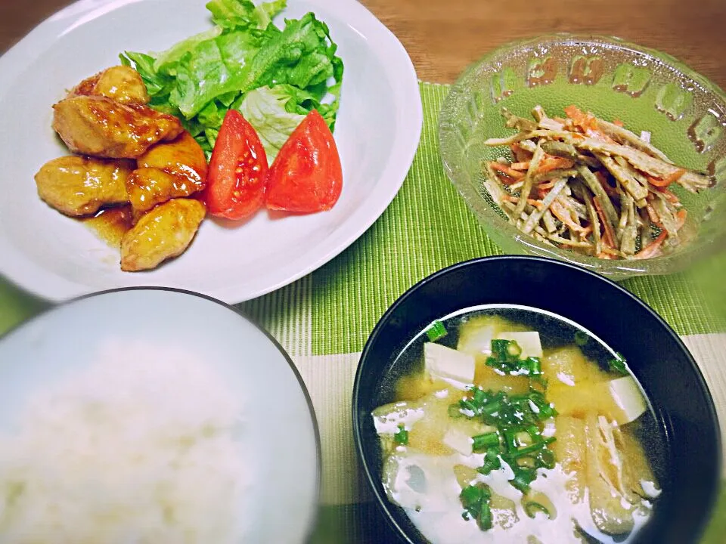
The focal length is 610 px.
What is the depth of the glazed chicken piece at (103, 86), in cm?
33.4
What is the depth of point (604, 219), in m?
0.30
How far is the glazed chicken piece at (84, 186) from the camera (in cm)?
30.9
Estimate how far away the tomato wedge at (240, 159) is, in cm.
31.6
